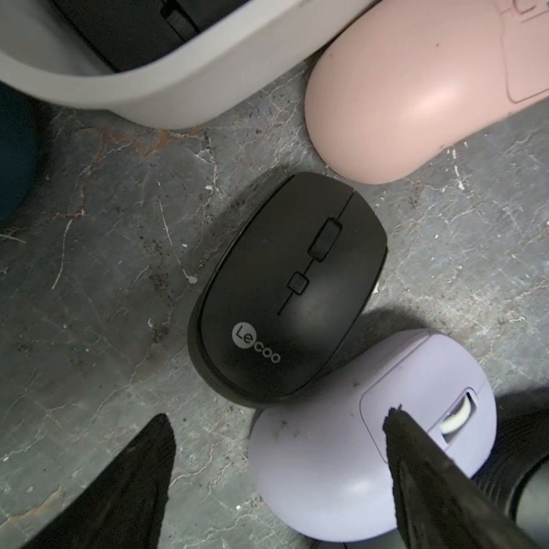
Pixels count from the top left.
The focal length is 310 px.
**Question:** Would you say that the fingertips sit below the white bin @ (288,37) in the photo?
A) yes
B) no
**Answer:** A)

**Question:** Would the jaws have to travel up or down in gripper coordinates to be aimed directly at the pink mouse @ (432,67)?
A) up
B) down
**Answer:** A)

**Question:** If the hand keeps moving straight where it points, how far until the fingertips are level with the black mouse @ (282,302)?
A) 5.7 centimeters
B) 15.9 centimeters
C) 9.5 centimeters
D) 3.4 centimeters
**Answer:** D)

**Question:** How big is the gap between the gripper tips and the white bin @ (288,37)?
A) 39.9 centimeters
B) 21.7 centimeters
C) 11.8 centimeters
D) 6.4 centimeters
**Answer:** C)

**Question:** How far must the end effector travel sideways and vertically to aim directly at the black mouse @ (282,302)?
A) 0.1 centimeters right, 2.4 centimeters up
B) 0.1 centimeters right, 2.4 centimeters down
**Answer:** A)

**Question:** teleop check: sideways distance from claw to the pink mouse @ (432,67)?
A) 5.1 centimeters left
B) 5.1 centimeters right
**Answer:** B)

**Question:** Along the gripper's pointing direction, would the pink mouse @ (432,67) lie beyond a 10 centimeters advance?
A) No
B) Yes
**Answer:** A)

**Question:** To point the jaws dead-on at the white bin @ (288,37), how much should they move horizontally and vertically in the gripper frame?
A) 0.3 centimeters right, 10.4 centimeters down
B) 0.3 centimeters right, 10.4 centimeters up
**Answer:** B)

